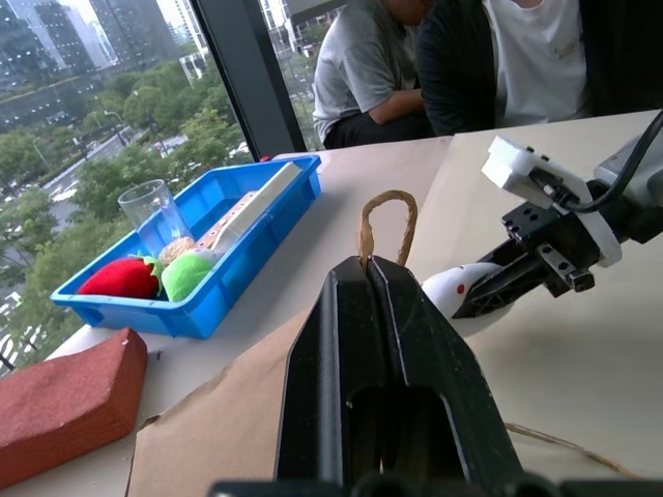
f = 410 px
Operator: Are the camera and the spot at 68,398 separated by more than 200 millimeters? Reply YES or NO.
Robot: YES.
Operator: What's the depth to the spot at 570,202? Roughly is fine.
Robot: 235 millimeters.
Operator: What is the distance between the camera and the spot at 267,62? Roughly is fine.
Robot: 1225 millimeters.
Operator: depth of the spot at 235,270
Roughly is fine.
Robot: 468 millimeters.
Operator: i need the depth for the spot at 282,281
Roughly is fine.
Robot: 483 millimeters.
